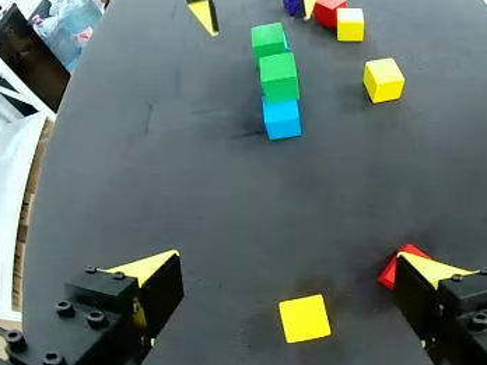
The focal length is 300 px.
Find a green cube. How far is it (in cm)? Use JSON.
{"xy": [277, 66], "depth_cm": 24.3}
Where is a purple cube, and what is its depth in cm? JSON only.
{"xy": [293, 2], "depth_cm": 34.5}
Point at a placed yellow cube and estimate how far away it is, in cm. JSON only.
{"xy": [351, 24], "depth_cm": 30.7}
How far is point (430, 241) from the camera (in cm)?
21.5
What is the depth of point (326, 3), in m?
0.326
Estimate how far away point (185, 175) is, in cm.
27.1
